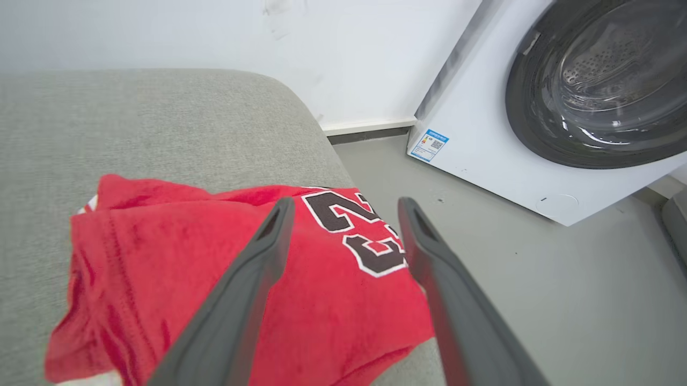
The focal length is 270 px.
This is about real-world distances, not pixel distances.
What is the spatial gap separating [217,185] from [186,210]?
0.063 m

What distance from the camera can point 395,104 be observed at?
79.4 centimetres

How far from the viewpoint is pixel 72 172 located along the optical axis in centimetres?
18.3

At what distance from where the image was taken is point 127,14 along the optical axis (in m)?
0.370

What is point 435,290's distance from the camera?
0.232 feet

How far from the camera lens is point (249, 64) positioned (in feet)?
1.675

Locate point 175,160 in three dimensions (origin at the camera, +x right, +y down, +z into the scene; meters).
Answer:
(-0.139, -0.025, 0.217)

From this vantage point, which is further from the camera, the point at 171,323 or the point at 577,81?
the point at 577,81

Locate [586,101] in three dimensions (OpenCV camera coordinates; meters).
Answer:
(0.591, -0.214, 0.607)

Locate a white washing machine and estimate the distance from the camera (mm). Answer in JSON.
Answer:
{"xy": [536, 106], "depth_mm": 617}

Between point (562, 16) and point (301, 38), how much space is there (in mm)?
501

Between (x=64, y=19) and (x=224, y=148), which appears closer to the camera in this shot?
(x=224, y=148)

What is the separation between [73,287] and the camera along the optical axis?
4.75 inches

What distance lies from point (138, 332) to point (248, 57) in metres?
0.508

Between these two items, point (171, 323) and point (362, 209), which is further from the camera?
point (362, 209)

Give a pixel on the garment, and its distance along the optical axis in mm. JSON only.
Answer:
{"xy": [177, 268], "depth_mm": 137}

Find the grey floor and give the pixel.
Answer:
(536,294)

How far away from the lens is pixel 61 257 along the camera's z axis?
150 mm

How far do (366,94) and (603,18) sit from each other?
507 mm

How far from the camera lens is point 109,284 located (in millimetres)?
121
